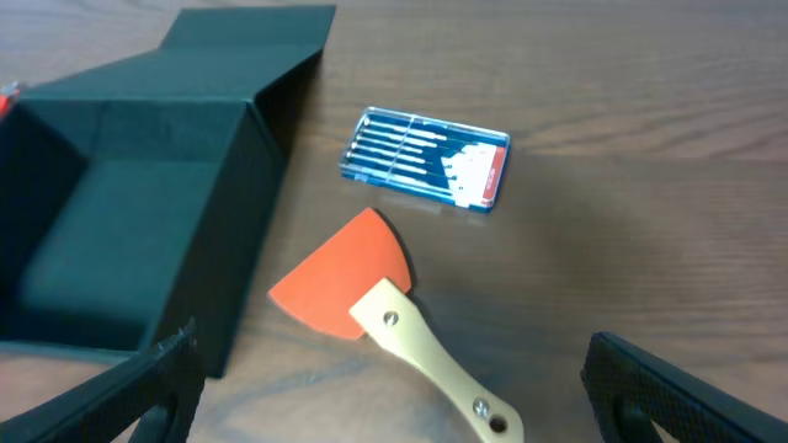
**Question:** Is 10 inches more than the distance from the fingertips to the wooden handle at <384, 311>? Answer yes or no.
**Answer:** Yes

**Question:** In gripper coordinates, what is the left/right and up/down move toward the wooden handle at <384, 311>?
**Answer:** 0.5 centimetres to the left, then 9.5 centimetres down

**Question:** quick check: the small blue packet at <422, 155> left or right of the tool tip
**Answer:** Right

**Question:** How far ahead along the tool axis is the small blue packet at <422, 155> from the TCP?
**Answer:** Approx. 25.5 centimetres

